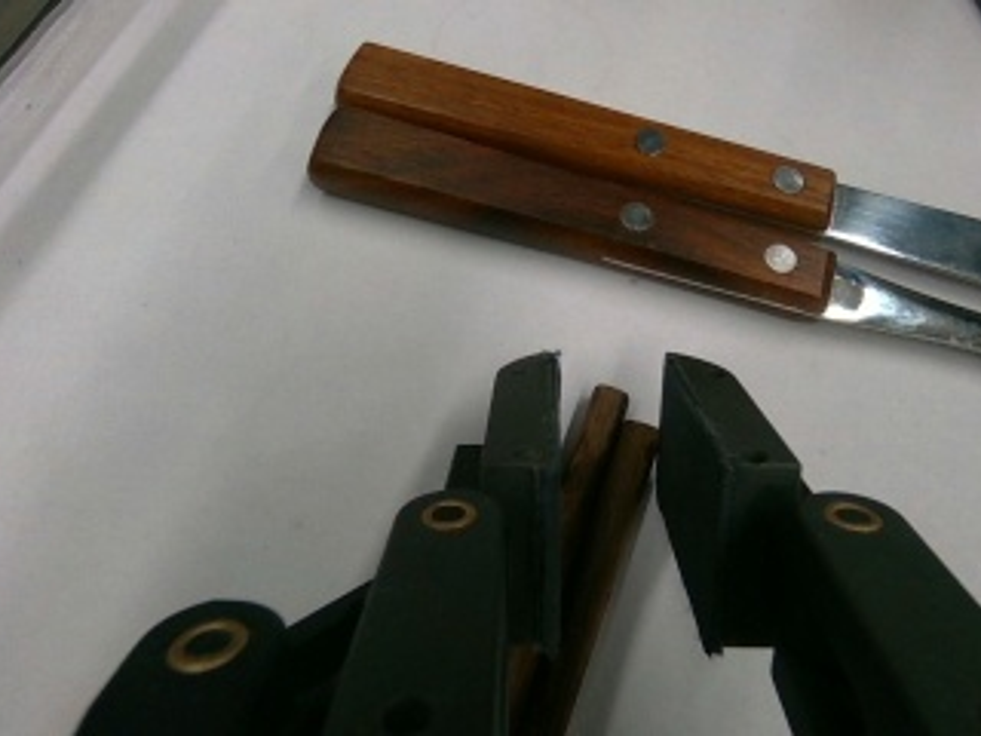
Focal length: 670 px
The longest side of the handle @ (599,142) is approximately 9.5 cm.
The camera sees the handle @ (599,142) at a depth of 12.6 cm.
